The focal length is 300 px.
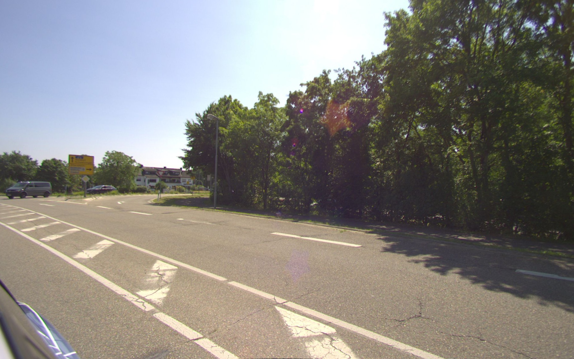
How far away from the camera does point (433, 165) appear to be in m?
13.3

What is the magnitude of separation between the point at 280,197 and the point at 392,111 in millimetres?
14349

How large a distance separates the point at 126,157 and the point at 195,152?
5262cm

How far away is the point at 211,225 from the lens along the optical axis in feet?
35.0

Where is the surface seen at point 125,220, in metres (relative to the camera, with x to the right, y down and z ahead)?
(-6.81, 1.77, 12.95)

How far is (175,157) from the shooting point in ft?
99.3

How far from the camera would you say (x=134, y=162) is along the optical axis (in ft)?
256

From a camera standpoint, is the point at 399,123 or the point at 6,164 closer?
the point at 399,123

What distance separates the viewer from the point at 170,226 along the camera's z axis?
1079cm

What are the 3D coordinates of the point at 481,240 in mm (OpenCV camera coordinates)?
(6303, 1899, 9462)

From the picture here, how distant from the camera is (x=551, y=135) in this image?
39.6 feet

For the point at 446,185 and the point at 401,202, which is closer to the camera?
the point at 446,185

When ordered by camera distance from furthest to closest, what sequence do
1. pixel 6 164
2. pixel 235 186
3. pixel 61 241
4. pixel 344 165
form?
pixel 6 164
pixel 235 186
pixel 344 165
pixel 61 241

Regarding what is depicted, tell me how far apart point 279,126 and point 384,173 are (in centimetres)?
1050

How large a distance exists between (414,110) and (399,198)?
456cm

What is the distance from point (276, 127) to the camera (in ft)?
80.6

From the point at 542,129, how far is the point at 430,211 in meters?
5.21

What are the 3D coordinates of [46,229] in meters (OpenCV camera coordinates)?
(-8.20, 1.72, 10.37)

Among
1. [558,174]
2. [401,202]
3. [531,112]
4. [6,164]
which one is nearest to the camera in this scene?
[558,174]

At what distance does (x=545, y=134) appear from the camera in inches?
455

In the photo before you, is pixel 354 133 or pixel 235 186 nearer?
pixel 354 133

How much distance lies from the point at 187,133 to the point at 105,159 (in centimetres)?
5477

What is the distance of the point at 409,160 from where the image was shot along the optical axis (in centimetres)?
1412
